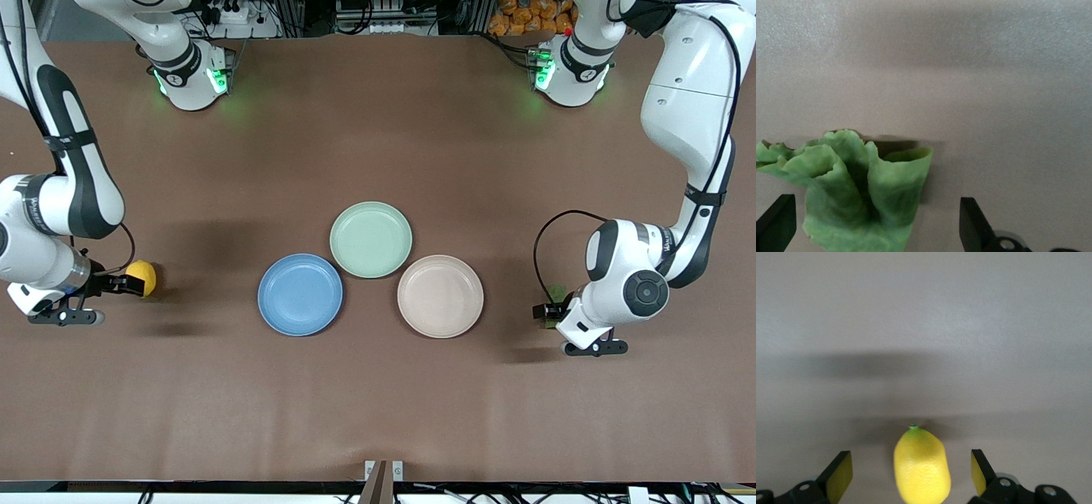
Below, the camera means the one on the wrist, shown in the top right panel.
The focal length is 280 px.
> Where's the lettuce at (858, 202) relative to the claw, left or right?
Left
